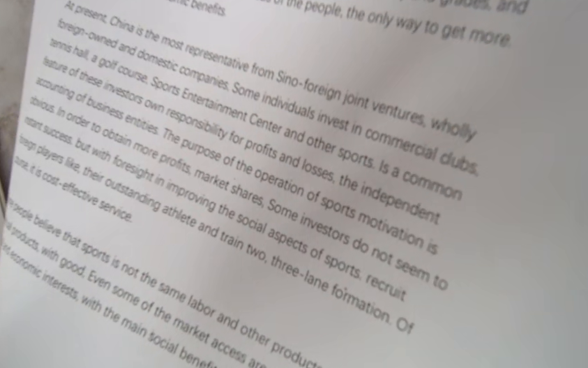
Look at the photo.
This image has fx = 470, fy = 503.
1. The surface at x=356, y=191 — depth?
The surface at x=356, y=191 sits about 12.0 centimetres away.
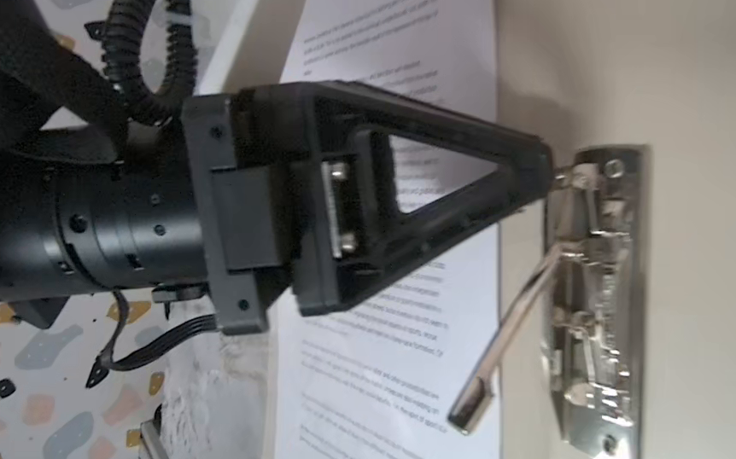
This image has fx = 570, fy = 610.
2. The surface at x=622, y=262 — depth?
The surface at x=622, y=262 sits about 18.2 centimetres away.
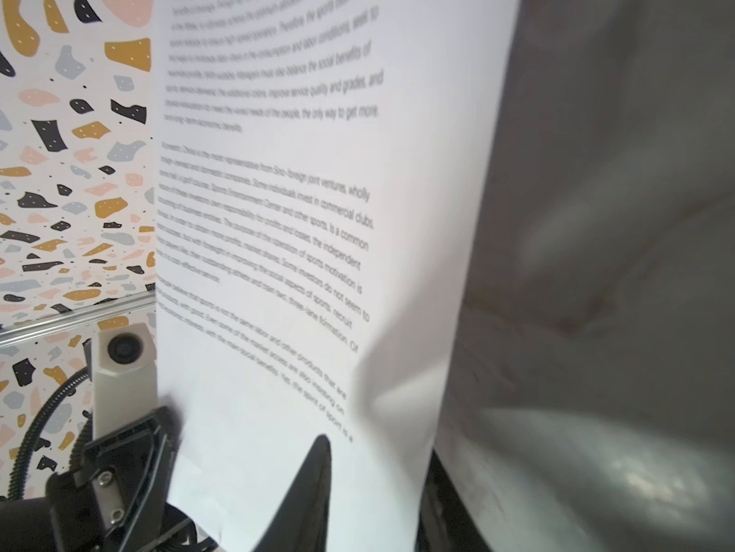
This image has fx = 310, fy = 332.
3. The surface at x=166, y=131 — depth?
The surface at x=166, y=131 sits about 14.2 centimetres away.
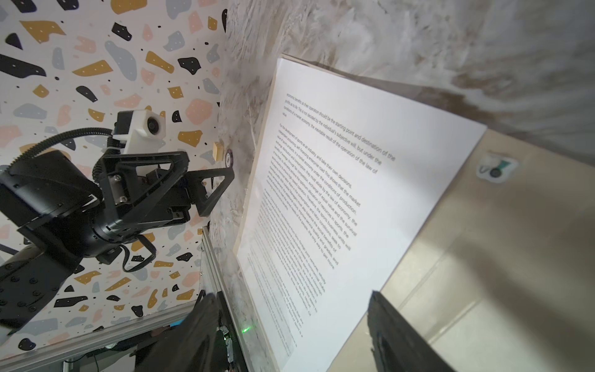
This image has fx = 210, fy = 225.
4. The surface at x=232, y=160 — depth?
The surface at x=232, y=160 sits about 38.8 centimetres away.
